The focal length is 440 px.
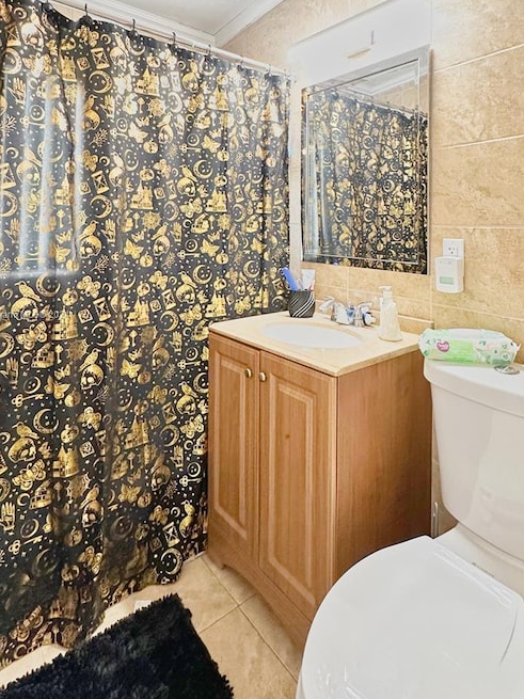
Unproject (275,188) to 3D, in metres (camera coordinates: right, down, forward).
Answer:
(0.06, -0.69, 1.85)

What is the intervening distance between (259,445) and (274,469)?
0.10 m

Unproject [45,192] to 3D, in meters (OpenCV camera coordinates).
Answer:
(-0.66, -0.48, 1.34)

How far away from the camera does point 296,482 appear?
4.53 feet

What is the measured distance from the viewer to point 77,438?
1.50 meters

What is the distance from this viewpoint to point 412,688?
85 cm

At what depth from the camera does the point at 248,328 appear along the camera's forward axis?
166cm

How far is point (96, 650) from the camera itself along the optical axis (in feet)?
4.95

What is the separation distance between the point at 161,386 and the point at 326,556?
2.64 feet

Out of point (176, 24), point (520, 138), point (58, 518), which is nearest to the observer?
point (520, 138)

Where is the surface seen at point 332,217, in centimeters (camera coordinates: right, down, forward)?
(30, -56, 181)

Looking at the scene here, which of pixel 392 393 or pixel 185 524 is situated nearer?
pixel 392 393

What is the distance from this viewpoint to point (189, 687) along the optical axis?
137 centimetres

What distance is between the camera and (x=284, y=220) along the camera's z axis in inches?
74.4

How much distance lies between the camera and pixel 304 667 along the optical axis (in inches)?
36.1

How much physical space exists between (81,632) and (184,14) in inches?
101

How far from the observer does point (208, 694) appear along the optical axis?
1.35 m

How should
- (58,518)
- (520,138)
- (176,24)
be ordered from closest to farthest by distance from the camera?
1. (520,138)
2. (58,518)
3. (176,24)

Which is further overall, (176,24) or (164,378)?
(176,24)

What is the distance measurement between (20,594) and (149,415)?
0.67m

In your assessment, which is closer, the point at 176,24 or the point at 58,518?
the point at 58,518

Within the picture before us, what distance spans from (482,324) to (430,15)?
38.8 inches

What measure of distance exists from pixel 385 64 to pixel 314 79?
385 mm
